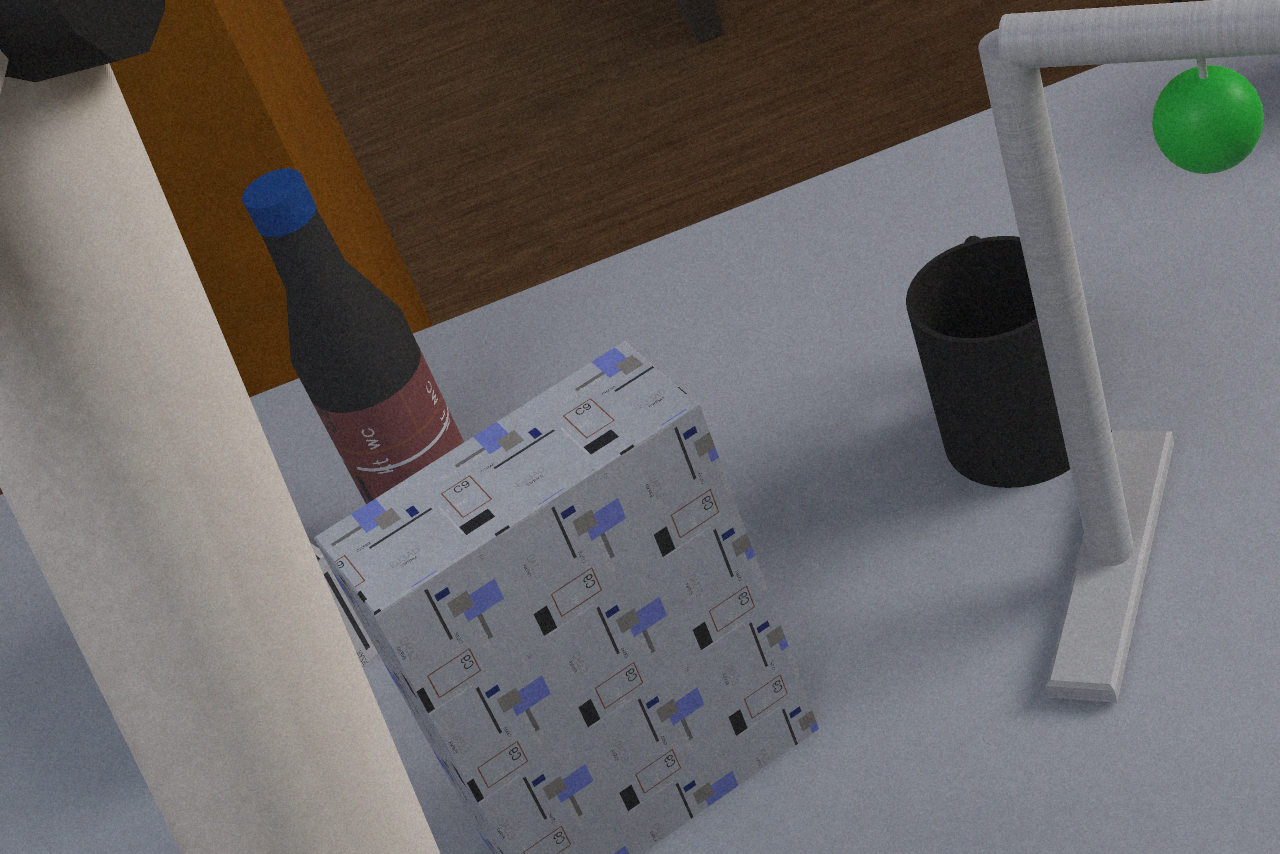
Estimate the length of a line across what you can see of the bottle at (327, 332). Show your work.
True size ≈ 5.5 cm
Endpoints: (290, 352), (390, 300)
Apparent size = √((390 − 290)² + (352 − 300)²) = 113 px
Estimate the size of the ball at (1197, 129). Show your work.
True size ≈ 3.9 cm
Endpoints: (1168, 158), (1247, 80)
Apparent size = √((1247 − 1168)² + (158 − 80)²) = 111 px
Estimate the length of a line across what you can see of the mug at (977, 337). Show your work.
True size ≈ 12.0 cm
Endpoints: (957, 245), (1010, 487)
Apparent size = √((1010 − 957)² + (487 − 245)²) = 248 px
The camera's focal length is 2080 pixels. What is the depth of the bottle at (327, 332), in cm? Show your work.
Depth = focal length × true size / apparent size = 2080 × 5.5 / 113 = 101.2 cm
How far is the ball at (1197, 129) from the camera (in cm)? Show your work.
Depth = focal length × true size / apparent size = 2080 × 3.9 / 111 = 73.1 cm
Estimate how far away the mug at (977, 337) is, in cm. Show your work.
Depth = focal length × true size / apparent size = 2080 × 12.0 / 248 = 100.6 cm
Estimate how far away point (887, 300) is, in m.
1.149
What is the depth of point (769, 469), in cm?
107.6
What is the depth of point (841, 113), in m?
2.856
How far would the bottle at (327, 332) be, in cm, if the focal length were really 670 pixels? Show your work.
Depth = focal length × true size / apparent size = 670 × 5.5 / 113 = 32.6 cm
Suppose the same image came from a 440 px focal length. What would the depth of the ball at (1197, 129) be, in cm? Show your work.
Depth = focal length × true size / apparent size = 440 × 3.9 / 111 = 15.5 cm
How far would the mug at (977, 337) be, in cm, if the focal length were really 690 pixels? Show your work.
Depth = focal length × true size / apparent size = 690 × 12.0 / 248 = 33.4 cm
